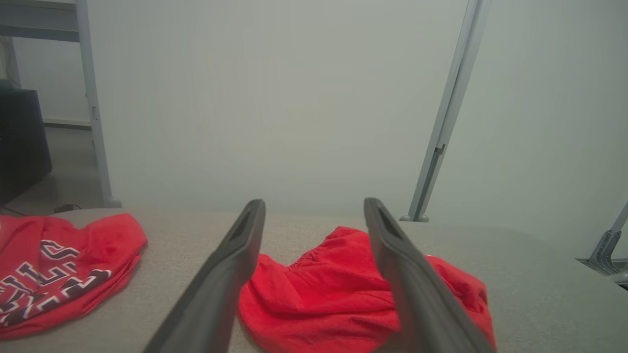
Which one is farther, camera-wise: the spot at pixel (138,116) or the spot at pixel (131,305)? Answer: the spot at pixel (138,116)
Which one is farther, camera-wise: the spot at pixel (180,335) or the spot at pixel (307,141)? Answer: the spot at pixel (307,141)
Which one is farther, camera-wise: the spot at pixel (321,304) or the spot at pixel (503,145)? Answer: the spot at pixel (503,145)
0.47 metres — is the spot at pixel (305,186) closer than that to the camera? Answer: no
